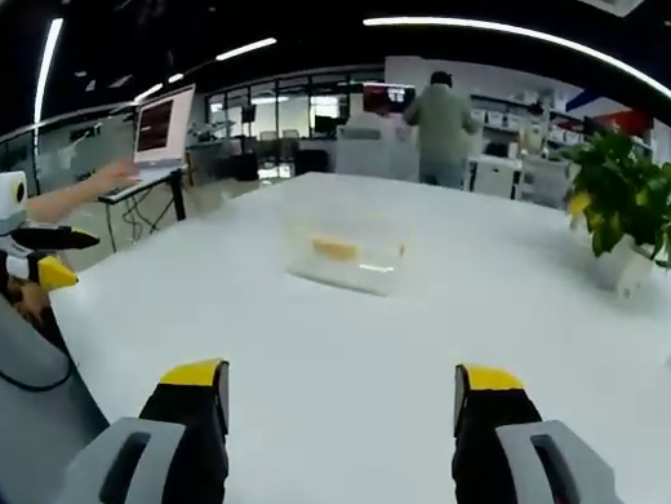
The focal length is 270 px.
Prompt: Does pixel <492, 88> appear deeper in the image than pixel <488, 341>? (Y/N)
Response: Y

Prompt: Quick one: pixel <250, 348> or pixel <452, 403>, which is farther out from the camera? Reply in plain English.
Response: Probably pixel <250, 348>.

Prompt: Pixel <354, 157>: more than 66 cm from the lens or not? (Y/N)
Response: Y

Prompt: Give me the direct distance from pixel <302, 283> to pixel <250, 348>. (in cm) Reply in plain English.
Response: Straight line: 14.9 cm.

